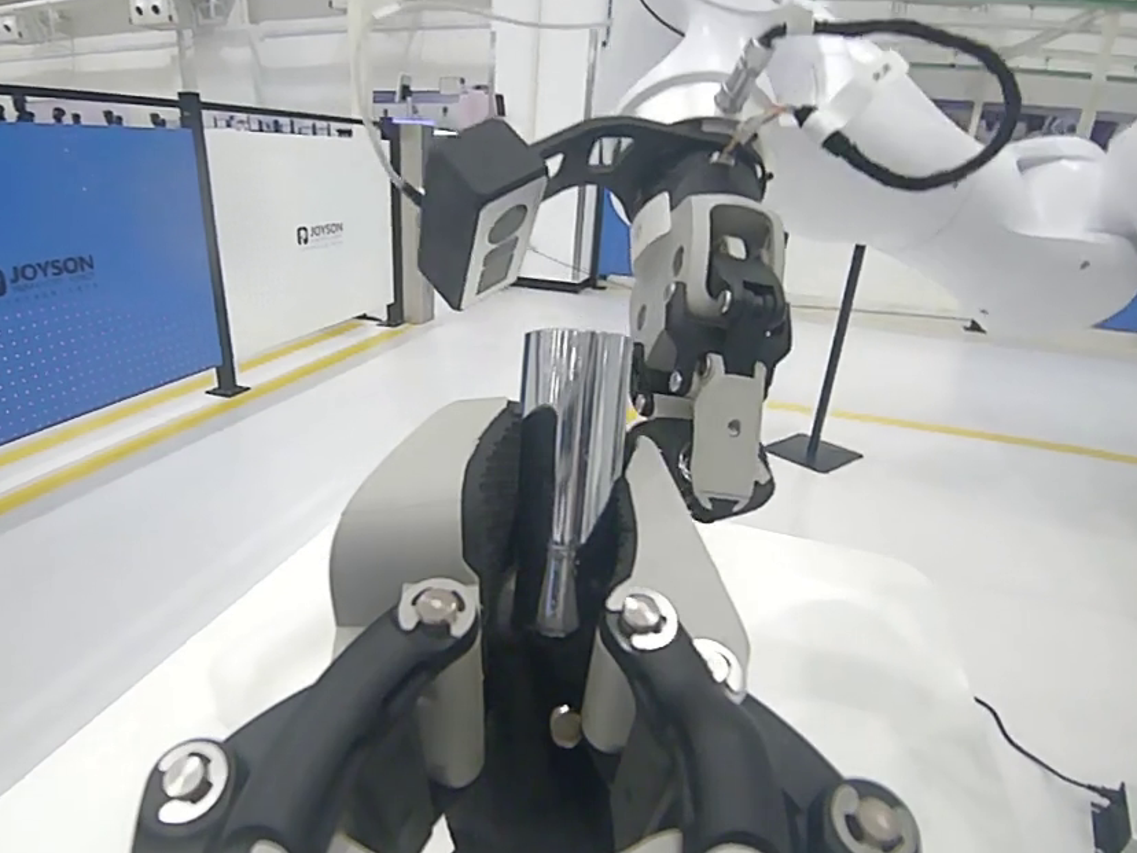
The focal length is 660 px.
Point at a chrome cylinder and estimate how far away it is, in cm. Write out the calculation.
Position in the image: (563, 464)
Edges: (565, 635), (577, 329)
Size in pixels = √((577 − 565)² + (635 − 329)²) = 306 px
True size ≈ 4.8 cm
Distance = focal length × true size ÷ size in pixels = 660 × 4.8 ÷ 306 = 10.4 cm
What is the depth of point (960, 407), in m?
3.034
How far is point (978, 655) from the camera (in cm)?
150.3
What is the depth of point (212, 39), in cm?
558.4
